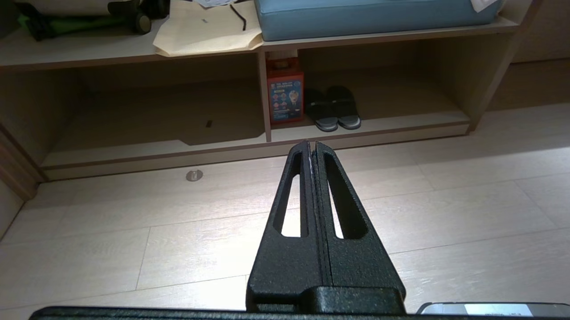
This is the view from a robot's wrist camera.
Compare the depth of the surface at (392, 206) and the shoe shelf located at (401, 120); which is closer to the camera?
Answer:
surface at (392, 206)
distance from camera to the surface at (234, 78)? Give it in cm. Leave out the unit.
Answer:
137.0
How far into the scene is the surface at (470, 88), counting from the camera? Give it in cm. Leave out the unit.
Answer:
109.7
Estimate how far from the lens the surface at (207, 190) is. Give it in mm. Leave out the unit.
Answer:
990
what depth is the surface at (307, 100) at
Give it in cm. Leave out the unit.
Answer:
116.8
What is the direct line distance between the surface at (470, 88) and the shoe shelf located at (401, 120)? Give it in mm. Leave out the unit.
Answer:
284
